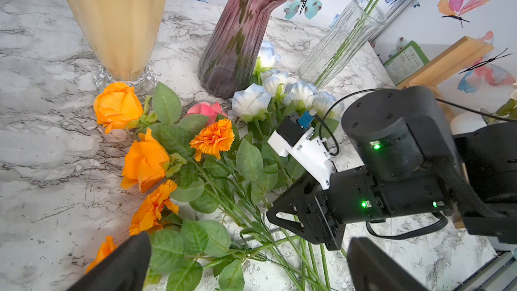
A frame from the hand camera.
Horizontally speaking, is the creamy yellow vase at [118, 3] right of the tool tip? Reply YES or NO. NO
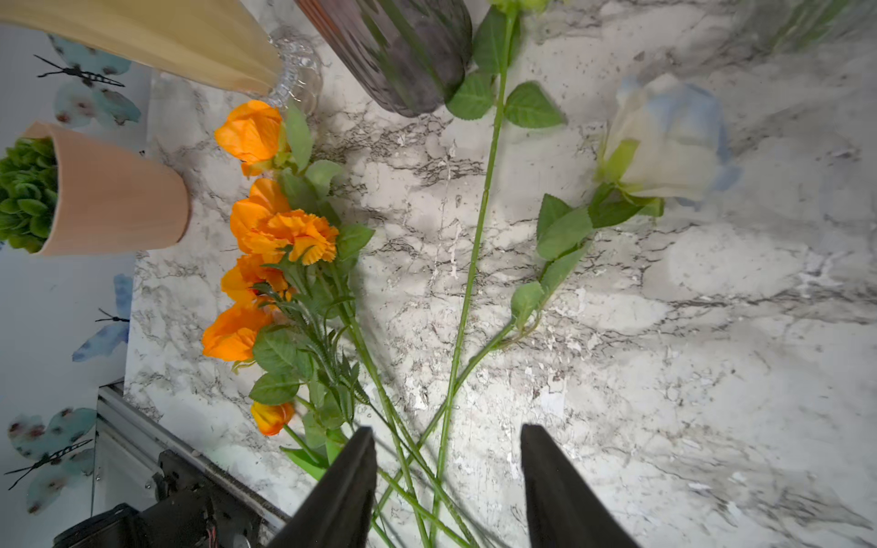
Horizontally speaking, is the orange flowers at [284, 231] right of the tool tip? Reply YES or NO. NO
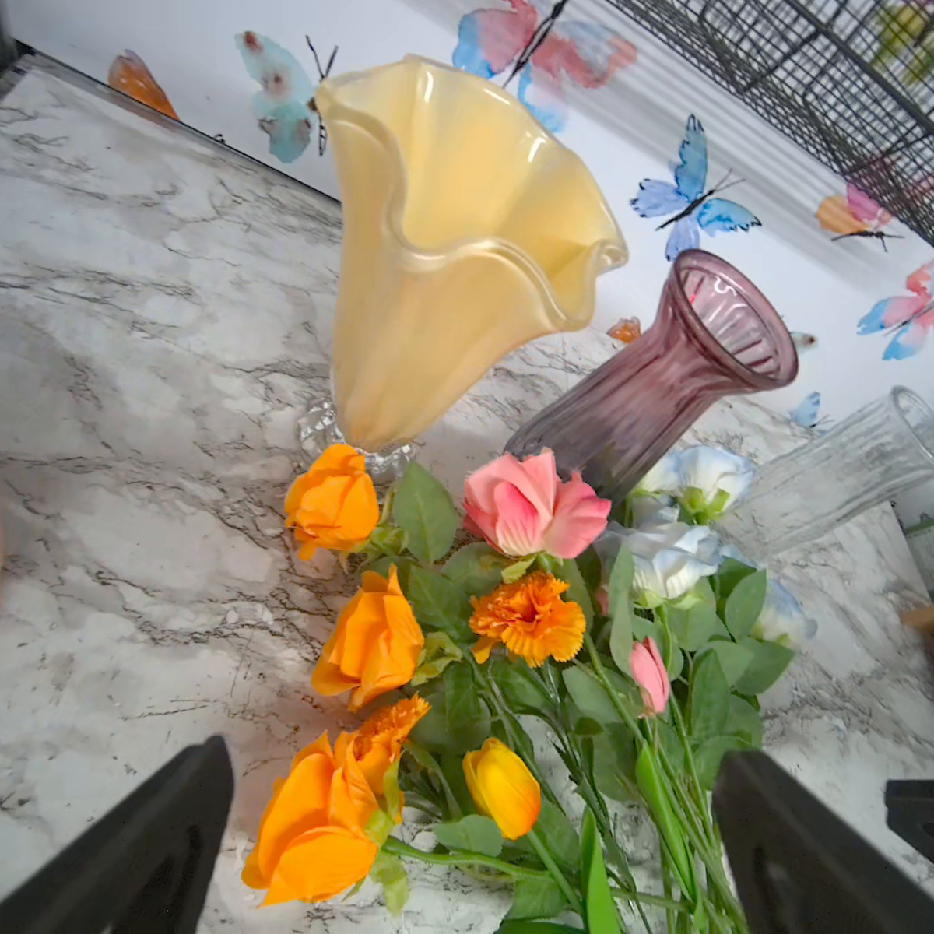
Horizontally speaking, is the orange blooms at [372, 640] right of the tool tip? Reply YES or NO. NO
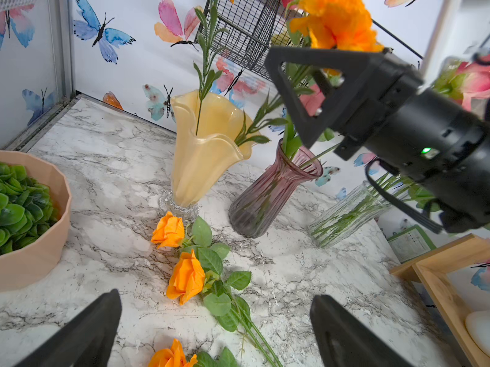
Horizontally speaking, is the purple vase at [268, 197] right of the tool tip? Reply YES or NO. YES
